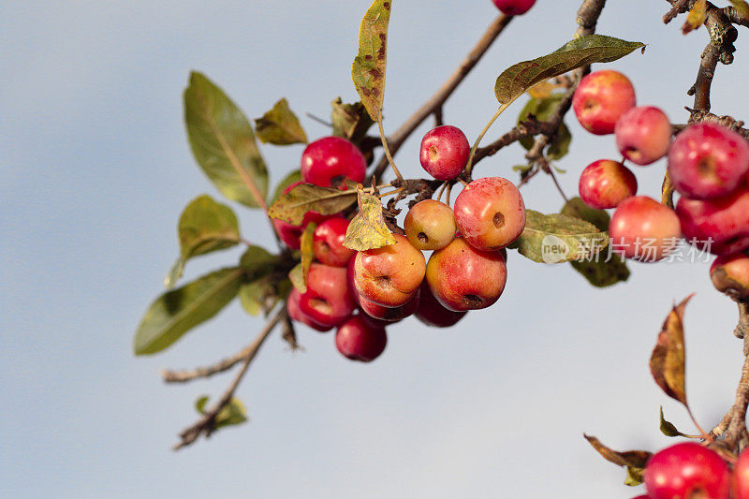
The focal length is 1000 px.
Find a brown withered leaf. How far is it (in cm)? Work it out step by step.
Position in the image: (671, 355)
Endpoints: (669, 396), (674, 306)
Size in pixels = sqrt((674 - 669)**2 + (396 - 306)**2) = 90 px
True size ~ 3.0 cm
Distance = focal length * true size / size in pixels = 1000 * 3.0 / 90 = 33.3 cm
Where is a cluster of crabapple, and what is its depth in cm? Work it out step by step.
Position in the image: (404, 260)
Endpoints: (288, 301), (521, 197)
Size in pixels = sqrt((521 - 288)**2 + (301 - 197)**2) = 255 px
True size ~ 9.3 cm
Distance = focal length * true size / size in pixels = 1000 * 9.3 / 255 = 36.5 cm
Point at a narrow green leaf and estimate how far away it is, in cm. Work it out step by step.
Position in the image: (560, 63)
Endpoints: (494, 89), (644, 44)
Size in pixels = sqrt((644 - 494)**2 + (89 - 44)**2) = 157 px
True size ~ 5.6 cm
Distance = focal length * true size / size in pixels = 1000 * 5.6 / 157 = 35.7 cm
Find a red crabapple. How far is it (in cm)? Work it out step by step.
Position in the image: (644, 229)
Endpoints: (611, 220), (678, 239)
Size in pixels = sqrt((678 - 611)**2 + (239 - 220)**2) = 70 px
True size ~ 2.2 cm
Distance = focal length * true size / size in pixels = 1000 * 2.2 / 70 = 31.4 cm
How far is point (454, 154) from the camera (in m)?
0.366
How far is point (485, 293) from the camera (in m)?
0.359
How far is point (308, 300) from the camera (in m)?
0.440
